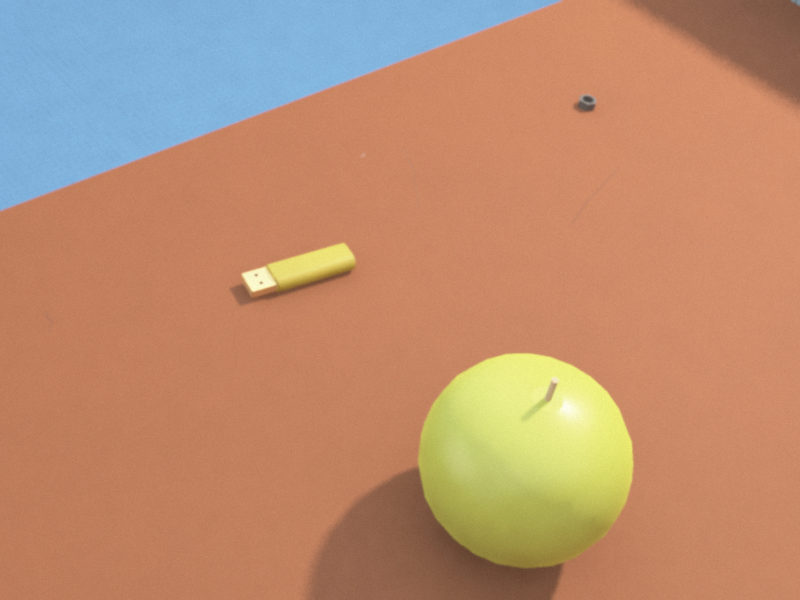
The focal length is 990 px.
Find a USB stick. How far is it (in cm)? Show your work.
Pixel: (299, 270)
Endpoints: (245, 286), (352, 255)
Size in pixels = √((352 - 245)² + (286 - 255)²) = 111 px
Actual size ≈ 5.2 cm
Depth = focal length · actual size / size in pixels = 990 · 5.2 / 111 = 46.4 cm
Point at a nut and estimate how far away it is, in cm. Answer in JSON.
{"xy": [587, 102], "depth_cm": 58.0}
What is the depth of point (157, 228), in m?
0.466
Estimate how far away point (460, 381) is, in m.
0.350
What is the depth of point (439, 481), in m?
0.338
